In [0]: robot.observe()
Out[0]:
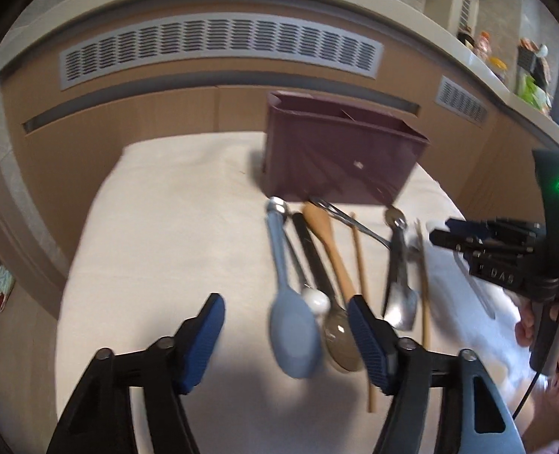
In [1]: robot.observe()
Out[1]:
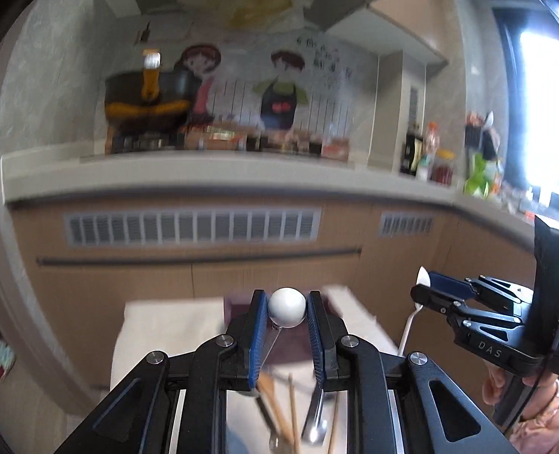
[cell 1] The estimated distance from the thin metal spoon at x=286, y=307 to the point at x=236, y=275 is 42 centimetres.
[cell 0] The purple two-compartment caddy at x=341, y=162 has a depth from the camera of 23 centimetres.
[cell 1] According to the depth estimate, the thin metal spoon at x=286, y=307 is 11 centimetres from the camera.
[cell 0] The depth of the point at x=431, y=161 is 54 centimetres.
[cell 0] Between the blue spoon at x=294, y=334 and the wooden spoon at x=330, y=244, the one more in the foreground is the blue spoon.
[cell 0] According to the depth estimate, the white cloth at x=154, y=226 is 21 centimetres from the camera.
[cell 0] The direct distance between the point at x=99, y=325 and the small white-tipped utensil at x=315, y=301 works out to 18 centimetres.
